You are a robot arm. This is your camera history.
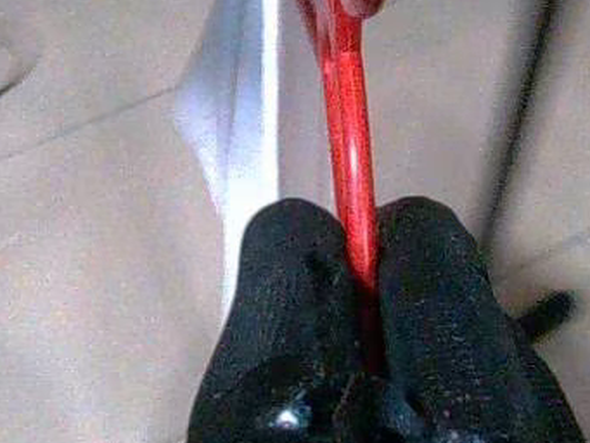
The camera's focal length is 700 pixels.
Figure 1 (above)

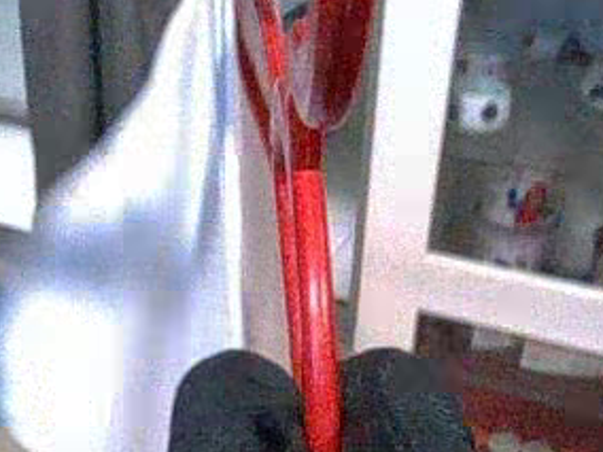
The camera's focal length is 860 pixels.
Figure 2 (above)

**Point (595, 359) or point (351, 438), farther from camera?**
Point (595, 359)

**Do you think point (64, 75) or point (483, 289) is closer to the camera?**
Point (483, 289)

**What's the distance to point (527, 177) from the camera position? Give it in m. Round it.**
0.87 metres

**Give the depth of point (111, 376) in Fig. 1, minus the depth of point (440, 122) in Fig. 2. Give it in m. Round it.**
0.19 metres

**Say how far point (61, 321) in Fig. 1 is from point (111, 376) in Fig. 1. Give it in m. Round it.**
0.11 metres

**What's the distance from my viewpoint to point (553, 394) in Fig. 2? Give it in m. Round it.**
0.84 metres

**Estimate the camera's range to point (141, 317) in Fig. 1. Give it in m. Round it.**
0.95 metres

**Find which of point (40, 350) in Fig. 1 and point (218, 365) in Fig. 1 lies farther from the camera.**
Point (40, 350) in Fig. 1

